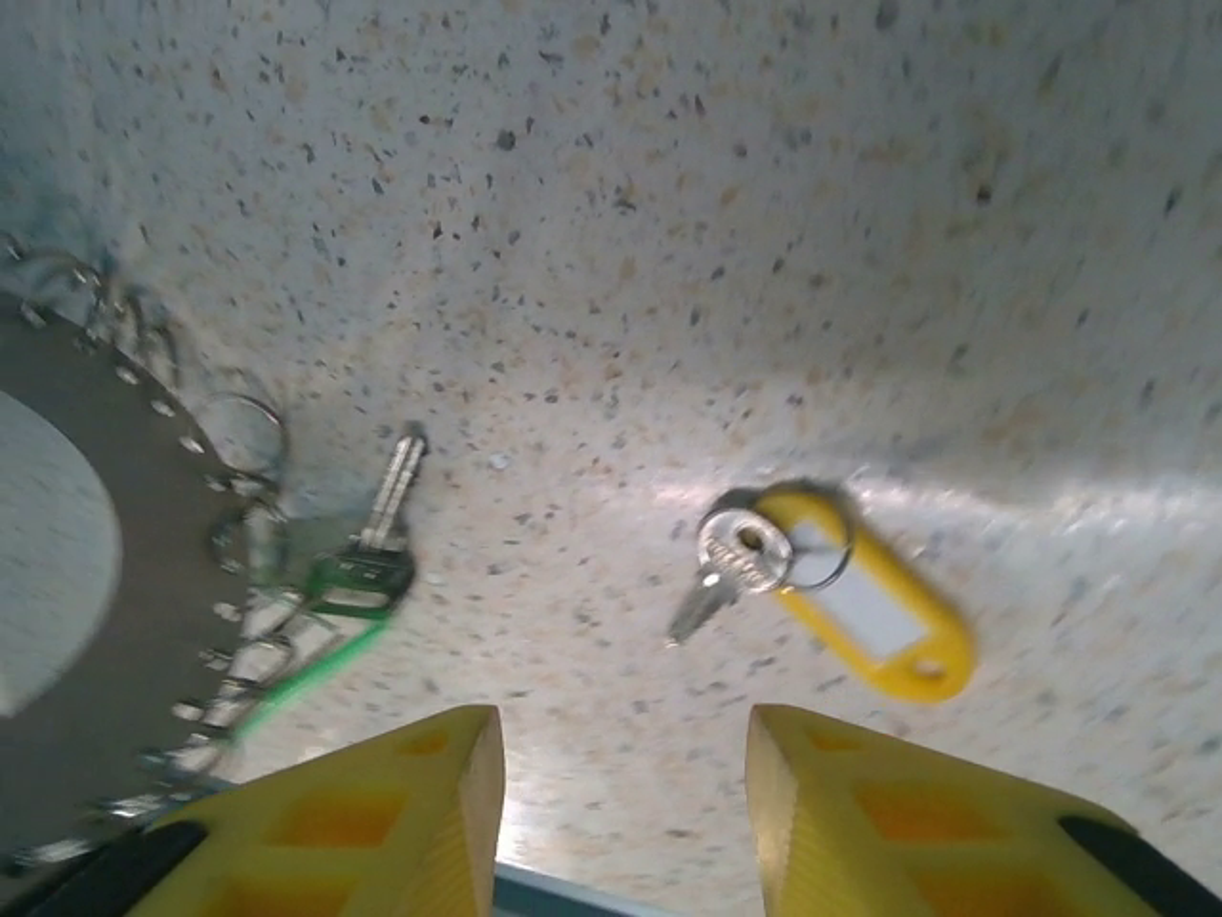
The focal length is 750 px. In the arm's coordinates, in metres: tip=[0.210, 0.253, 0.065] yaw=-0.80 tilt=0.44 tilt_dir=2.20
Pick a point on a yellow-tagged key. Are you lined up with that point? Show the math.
Yellow-tagged key: at (860, 598)
Spot straight below the gripper: (746, 547)
Offset right in the image: about 0.021 m
Offset up in the image: about -0.006 m
Image right, in the arm's axes = (cos(yaw), sin(yaw)) = (cos(-0.80), sin(-0.80)) = (0.697, -0.717)
Image up, in the arm's axes = (-sin(yaw), cos(yaw)) = (0.717, 0.697)
Move = offset right * image right + offset up * image up = 0.021 * (0.697, -0.717) + (-0.006) * (0.717, 0.697) = (0.010, -0.019) m
Goal = tip + move = (0.210, 0.253) + (0.010, -0.019) = (0.220, 0.234) m
Length of the move = sqrt(0.010^2 + (-0.019)^2) = 0.021 m
Lined up (within 0.02 m)? 0.021 >= 0.02, so no
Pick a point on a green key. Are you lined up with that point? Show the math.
Green key: at (373, 545)
Spot straight below the gripper: (746, 547)
Offset right in the image: about -0.094 m
Offset up in the image: about -0.020 m
Image right, in the arm's axes = (cos(yaw), sin(yaw)) = (cos(-0.80), sin(-0.80)) = (0.697, -0.717)
Image up, in the arm's axes = (-sin(yaw), cos(yaw)) = (0.717, 0.697)
Move = offset right * image right + offset up * image up = -0.094 * (0.697, -0.717) + (-0.020) * (0.717, 0.697) = (-0.080, 0.053) m
Goal = tip + move = (0.210, 0.253) + (-0.080, 0.053) = (0.130, 0.306) m
Length of the move = sqrt((-0.080)^2 + 0.053^2) = 0.096 m
Lined up (within 0.02 m)? 0.096 >= 0.02, so no
